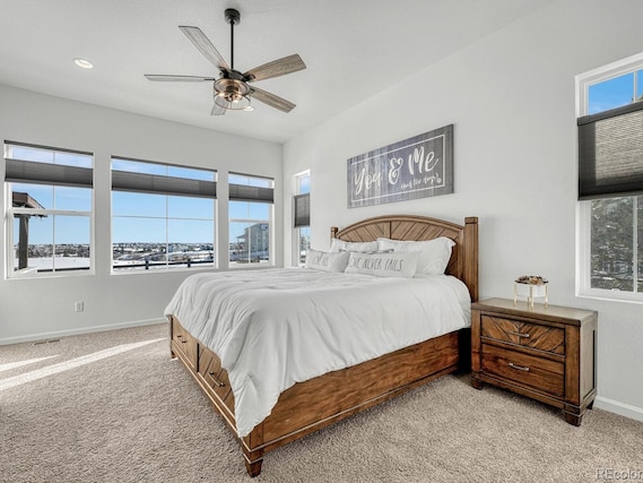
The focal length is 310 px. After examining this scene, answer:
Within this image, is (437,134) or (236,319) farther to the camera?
(437,134)

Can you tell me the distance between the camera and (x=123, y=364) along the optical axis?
2.92 metres

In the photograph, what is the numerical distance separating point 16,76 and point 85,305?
2.75m

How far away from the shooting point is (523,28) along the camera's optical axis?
105 inches

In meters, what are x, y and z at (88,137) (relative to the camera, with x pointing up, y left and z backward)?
(1.37, 3.07, -3.95)

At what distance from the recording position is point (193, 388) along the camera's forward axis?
2.46 meters

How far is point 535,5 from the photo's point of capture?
99.3 inches

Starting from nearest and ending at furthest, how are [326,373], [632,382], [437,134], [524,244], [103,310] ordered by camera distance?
[326,373], [632,382], [524,244], [437,134], [103,310]

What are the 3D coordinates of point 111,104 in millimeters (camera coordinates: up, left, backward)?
(1815, 2797, -3997)

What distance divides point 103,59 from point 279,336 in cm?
332

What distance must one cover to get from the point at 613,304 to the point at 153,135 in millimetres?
5340

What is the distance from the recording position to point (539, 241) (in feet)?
8.49

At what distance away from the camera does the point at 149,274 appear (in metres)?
4.40

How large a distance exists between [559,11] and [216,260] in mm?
4844

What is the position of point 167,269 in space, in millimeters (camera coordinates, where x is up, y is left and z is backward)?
(-428, 2344, -4620)

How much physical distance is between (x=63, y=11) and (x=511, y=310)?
13.5ft

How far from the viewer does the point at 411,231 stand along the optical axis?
137 inches

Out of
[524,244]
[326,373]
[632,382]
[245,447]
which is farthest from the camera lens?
[524,244]

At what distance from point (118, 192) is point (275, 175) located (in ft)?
8.27

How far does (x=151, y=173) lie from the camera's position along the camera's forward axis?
4500mm

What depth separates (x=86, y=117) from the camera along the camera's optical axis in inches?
155

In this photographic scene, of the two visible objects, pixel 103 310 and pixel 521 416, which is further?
pixel 103 310

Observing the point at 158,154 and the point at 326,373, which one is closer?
the point at 326,373
